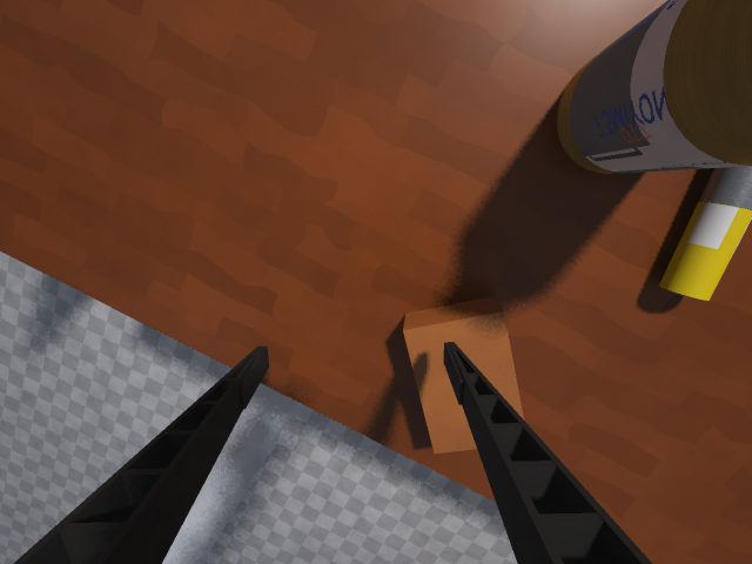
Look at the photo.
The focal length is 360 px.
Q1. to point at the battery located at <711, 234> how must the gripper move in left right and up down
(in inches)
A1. right by 5.7 in, up by 1.9 in

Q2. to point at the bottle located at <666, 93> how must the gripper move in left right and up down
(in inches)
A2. right by 3.1 in, up by 3.5 in

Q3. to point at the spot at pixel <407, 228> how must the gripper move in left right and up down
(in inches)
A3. right by 0.9 in, up by 1.8 in

